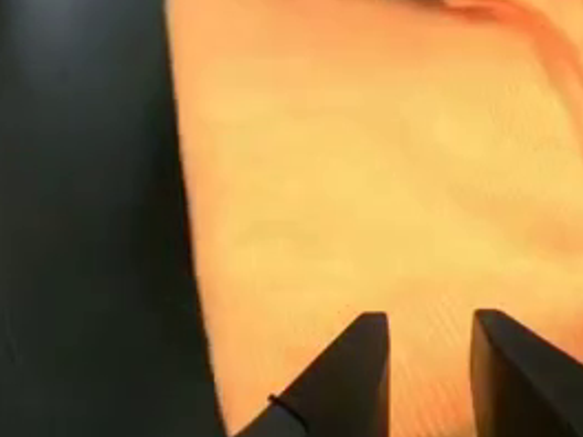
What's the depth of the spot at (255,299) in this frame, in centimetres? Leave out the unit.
17.5
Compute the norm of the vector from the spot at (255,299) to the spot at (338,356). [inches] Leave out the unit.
3.5
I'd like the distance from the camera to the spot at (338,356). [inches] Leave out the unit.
3.4
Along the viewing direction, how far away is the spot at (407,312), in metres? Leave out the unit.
0.169
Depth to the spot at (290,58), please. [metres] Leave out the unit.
0.232
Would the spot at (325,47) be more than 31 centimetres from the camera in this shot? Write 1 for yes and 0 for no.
0
